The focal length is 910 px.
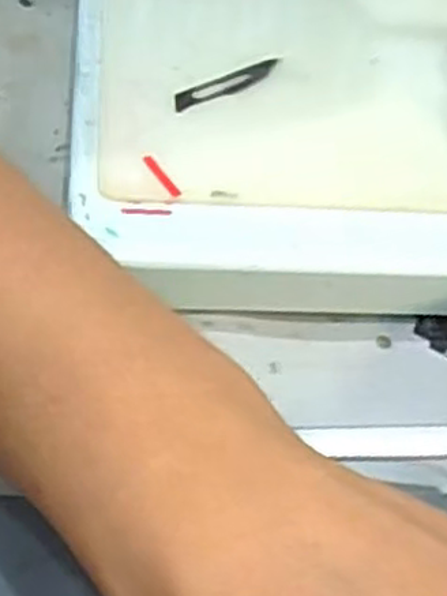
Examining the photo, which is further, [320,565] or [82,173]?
[82,173]

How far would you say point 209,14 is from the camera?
1.044 ft

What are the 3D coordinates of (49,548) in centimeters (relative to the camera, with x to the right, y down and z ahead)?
(-3.8, 5.5, 20.7)

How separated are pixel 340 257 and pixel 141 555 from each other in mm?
125

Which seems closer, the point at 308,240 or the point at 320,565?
the point at 320,565

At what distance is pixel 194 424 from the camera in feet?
0.524

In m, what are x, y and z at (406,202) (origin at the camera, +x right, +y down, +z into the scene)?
(0.054, -0.028, 0.268)

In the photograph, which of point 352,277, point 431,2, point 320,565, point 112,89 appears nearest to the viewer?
point 320,565

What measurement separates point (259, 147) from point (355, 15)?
0.093 metres

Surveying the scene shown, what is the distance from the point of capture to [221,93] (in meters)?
0.291

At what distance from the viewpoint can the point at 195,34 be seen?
306 mm

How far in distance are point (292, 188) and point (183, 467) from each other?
130 mm

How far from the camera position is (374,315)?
268 millimetres

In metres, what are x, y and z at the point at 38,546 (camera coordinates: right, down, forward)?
(-0.041, 0.054, 0.207)

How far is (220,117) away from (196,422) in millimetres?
148

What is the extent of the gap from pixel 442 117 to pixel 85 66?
0.387ft

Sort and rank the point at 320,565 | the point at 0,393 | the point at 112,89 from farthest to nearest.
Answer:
1. the point at 112,89
2. the point at 0,393
3. the point at 320,565

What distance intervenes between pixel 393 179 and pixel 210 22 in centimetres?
9.3

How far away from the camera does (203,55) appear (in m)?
0.297

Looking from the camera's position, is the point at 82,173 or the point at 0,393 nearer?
the point at 0,393

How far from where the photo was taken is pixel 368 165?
0.901 ft

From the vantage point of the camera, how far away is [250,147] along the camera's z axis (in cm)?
27.3

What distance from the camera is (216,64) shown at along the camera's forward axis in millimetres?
296
